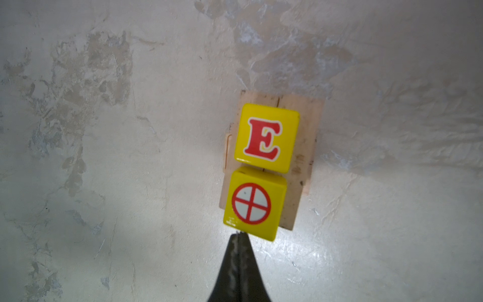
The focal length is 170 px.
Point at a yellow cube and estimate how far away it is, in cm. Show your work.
Pixel: (257, 190)
Opposite edges: (228, 195), (282, 209)
Size in the image = √((282 − 228)² + (209 − 195)²) = 56 px
Real size ≈ 2.8 cm
Distance from the camera = focal length × real size / size in the image = 170 × 2.8 / 56 = 8.5 cm
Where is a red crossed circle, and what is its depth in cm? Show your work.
Pixel: (252, 204)
Opposite edges: (251, 183), (251, 224)
Size in the image = 224 − 183 = 41 px
Real size ≈ 2.0 cm
Distance from the camera = focal length × real size / size in the image = 170 × 2.0 / 41 = 8.3 cm
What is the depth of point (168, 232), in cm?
20.1
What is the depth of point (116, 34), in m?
0.20
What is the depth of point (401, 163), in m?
0.13
